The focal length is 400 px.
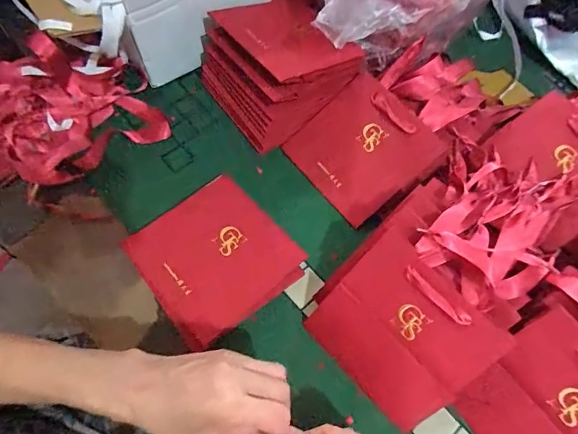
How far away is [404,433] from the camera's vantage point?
0.377 metres

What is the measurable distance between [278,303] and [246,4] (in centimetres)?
36.5

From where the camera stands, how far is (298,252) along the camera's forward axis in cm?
43.5

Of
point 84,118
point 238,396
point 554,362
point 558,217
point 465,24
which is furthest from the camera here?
point 465,24

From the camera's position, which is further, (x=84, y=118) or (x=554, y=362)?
(x=84, y=118)

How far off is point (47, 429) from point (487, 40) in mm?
761

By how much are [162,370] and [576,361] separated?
338mm

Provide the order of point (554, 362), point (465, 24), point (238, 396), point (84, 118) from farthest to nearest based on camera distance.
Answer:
point (465, 24) > point (84, 118) > point (554, 362) > point (238, 396)

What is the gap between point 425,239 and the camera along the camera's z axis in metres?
0.360

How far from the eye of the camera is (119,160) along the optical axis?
1.557 feet

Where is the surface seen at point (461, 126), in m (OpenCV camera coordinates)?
(0.206, -0.108, 0.474)

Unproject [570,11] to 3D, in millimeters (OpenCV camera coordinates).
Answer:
(403, -294, 568)

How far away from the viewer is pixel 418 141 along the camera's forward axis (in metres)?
0.457

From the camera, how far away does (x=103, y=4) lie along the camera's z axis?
40.9 centimetres

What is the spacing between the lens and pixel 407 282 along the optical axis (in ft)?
1.173

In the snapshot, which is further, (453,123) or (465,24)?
(465,24)

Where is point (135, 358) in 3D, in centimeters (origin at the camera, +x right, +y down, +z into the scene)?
(-12.0, 11.1, 31.2)

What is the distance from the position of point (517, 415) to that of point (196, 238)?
0.348 meters

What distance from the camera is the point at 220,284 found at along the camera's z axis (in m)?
0.413

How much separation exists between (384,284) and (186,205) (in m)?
0.226

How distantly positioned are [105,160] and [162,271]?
6.40 inches

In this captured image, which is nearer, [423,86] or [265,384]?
[265,384]

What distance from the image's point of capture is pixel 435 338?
1.162 feet
